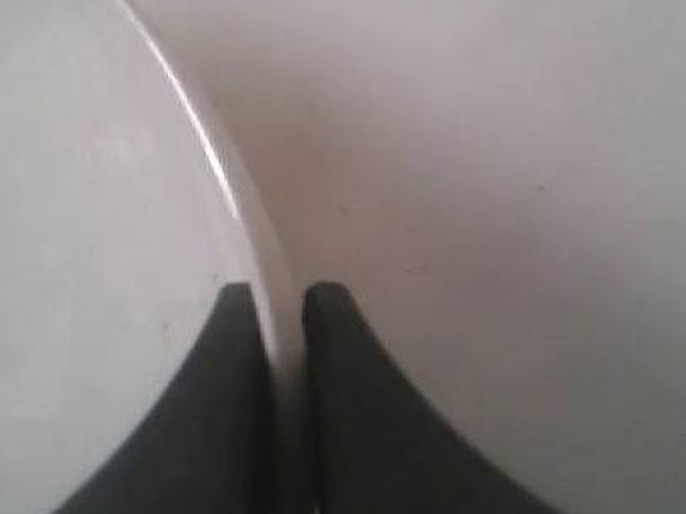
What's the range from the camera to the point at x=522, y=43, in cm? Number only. 17.6
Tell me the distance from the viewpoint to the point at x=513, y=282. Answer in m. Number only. 0.176
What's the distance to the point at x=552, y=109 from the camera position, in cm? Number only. 17.3
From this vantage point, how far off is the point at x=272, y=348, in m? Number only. 0.110
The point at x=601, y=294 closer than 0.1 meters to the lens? no
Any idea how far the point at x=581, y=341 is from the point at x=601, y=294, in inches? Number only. 0.4
